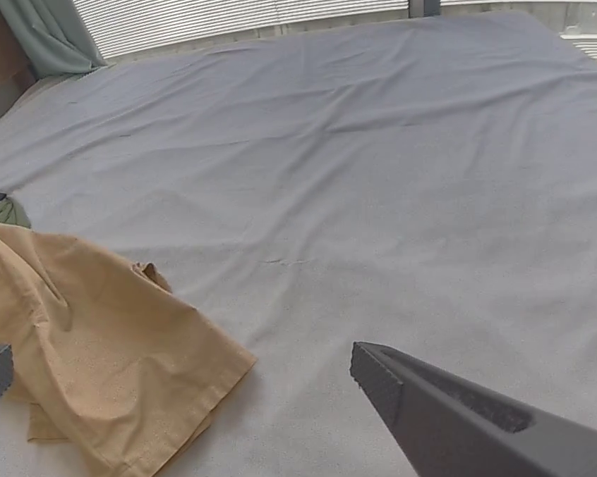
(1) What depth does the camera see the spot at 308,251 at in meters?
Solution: 0.505 m.
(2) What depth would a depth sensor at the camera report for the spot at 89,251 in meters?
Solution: 0.401 m.
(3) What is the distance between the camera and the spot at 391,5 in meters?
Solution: 1.245 m.
